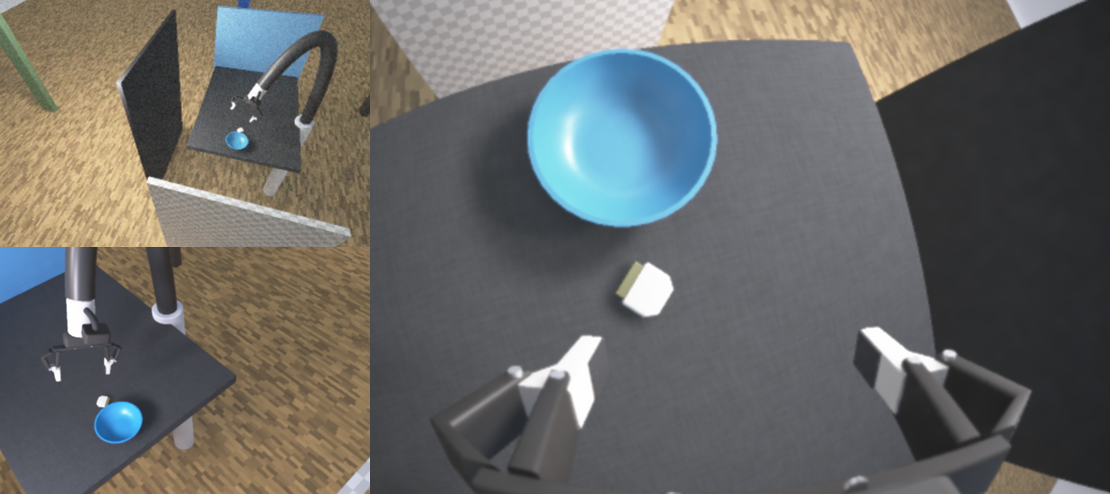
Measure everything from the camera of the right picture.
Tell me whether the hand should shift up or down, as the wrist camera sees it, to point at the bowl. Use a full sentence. To be aimed dead at the bowl, I should move in my camera view up.
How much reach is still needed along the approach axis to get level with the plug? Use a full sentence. The approach-axis offset between the TCP and the plug is 0.076 meters.
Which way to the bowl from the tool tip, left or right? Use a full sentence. To reach the bowl, the hand has to go left.
